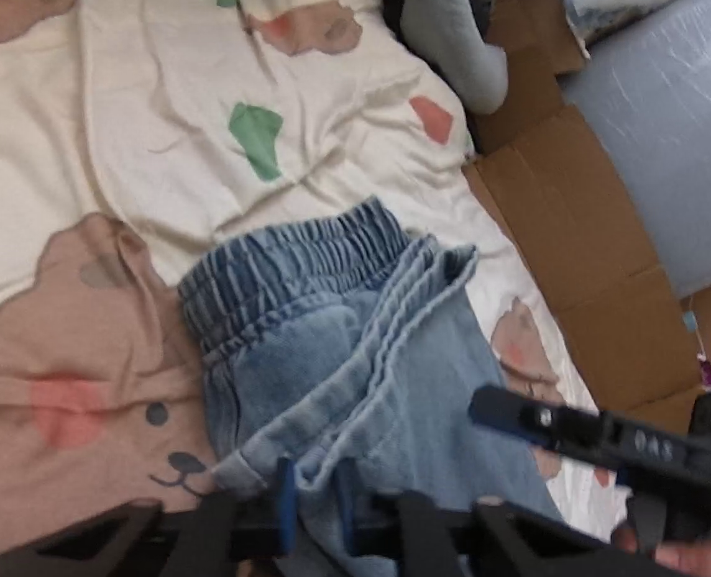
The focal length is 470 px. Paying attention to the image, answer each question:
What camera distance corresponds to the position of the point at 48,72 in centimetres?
21.1

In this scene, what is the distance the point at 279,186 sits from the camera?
0.303m

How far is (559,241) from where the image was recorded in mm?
720

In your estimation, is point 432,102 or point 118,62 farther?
point 432,102

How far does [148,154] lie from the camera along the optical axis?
23.8 centimetres

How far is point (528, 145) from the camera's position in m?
0.709

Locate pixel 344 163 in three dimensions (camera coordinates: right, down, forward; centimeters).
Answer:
(-0.8, -10.9, 38.8)

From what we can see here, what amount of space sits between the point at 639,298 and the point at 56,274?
767mm

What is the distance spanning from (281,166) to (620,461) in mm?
274

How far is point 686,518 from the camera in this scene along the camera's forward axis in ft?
0.591

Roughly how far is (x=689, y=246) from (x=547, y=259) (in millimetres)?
270

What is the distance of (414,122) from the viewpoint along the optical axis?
0.475 meters

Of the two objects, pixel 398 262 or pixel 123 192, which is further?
pixel 398 262

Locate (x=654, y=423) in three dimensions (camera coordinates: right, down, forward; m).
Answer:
(0.524, 0.205, 0.653)

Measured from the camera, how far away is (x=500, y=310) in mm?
501

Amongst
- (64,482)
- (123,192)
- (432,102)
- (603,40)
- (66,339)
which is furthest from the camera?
(603,40)

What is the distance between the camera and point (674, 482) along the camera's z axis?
16.7cm

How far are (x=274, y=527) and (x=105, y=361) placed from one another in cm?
13.1

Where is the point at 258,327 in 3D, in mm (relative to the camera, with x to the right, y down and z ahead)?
(-40, 16, 185)

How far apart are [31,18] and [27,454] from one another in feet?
0.933

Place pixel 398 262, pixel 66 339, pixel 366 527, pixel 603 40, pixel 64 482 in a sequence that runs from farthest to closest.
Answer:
pixel 603 40 → pixel 398 262 → pixel 66 339 → pixel 64 482 → pixel 366 527

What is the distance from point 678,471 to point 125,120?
34.2cm

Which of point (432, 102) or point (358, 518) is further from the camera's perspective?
point (432, 102)
